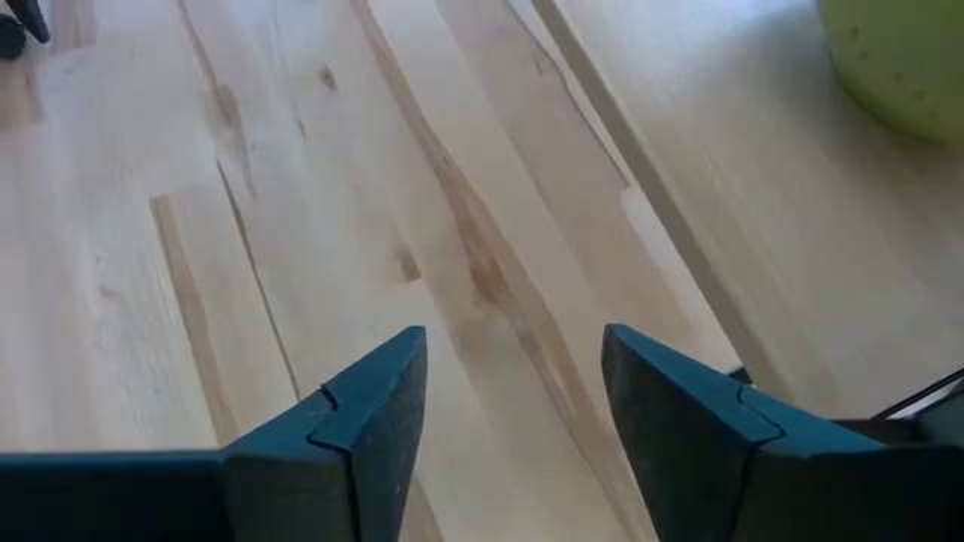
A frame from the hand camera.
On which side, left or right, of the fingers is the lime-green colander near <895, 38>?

right

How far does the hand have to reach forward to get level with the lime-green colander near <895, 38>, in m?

0.034

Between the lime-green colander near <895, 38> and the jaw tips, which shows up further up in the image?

the lime-green colander near <895, 38>

